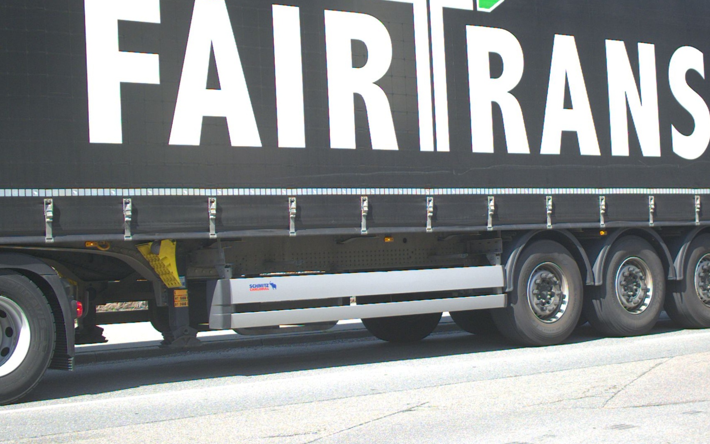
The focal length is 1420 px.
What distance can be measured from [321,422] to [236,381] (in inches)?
95.9

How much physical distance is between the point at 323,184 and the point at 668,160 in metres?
4.71

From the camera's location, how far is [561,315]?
1413 centimetres

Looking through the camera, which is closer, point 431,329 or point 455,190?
point 455,190

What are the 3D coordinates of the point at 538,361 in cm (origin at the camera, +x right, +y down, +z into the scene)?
(162, 123, 1256)

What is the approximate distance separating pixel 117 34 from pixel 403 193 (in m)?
3.11

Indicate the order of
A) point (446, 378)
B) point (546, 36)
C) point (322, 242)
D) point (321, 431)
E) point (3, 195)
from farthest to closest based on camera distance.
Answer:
point (546, 36)
point (322, 242)
point (446, 378)
point (3, 195)
point (321, 431)

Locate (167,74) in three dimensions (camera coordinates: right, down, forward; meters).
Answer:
(-1.47, -1.15, 11.21)

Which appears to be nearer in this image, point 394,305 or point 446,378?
point 446,378

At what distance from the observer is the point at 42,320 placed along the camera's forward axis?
412 inches

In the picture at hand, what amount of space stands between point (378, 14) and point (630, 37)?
136 inches

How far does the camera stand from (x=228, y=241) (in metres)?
11.6

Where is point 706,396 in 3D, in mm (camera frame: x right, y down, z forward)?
(2533, 1248, 10213)

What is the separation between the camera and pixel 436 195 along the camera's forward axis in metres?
12.9

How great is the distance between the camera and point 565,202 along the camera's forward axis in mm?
14003

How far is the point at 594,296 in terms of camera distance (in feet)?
47.3

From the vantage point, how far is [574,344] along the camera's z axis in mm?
14461

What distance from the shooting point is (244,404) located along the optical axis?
10.1 metres

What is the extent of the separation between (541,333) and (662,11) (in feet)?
12.3

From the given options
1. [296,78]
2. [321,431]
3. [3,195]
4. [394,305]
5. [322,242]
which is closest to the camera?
[321,431]

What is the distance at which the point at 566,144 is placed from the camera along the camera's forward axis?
1399 cm

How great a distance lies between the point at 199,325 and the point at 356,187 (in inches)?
83.0

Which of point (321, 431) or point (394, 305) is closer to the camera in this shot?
point (321, 431)
